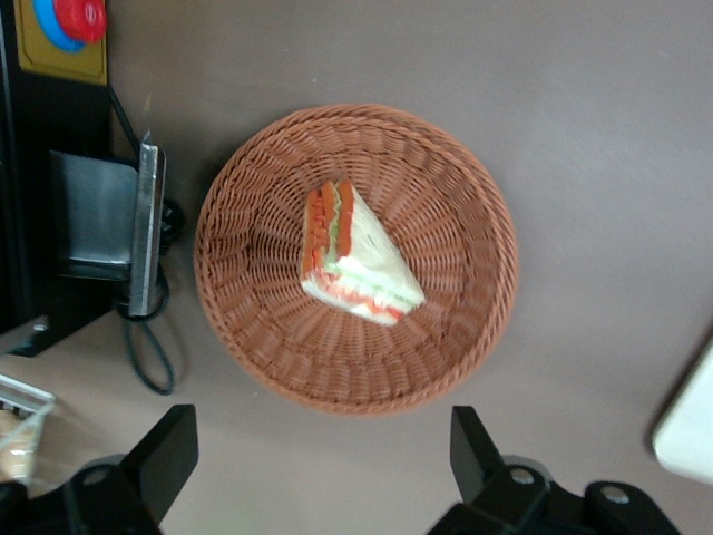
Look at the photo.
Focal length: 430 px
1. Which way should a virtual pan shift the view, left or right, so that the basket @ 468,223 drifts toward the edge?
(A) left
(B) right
A
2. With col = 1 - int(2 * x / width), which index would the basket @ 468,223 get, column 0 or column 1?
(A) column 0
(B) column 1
A
